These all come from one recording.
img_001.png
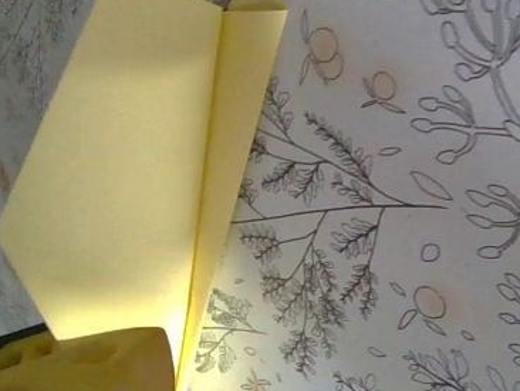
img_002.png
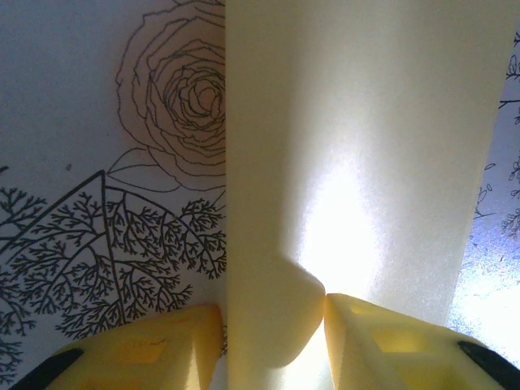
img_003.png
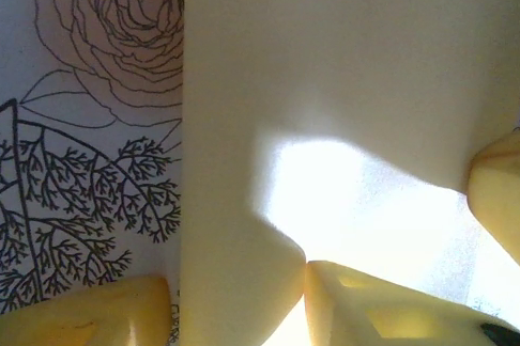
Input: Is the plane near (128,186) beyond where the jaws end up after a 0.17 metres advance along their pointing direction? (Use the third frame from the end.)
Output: no
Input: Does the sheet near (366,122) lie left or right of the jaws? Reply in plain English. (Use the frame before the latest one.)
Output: To grasp the sheet near (366,122), the jaws have to slide right.
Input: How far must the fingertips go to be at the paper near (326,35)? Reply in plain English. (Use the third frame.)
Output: From the end effector fingertips to the paper near (326,35) it is 0.058 metres.
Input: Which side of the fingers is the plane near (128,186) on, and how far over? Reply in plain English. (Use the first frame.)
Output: The off-center distance of the plane near (128,186) from the gripper centerline is 0.064 metres to the left.
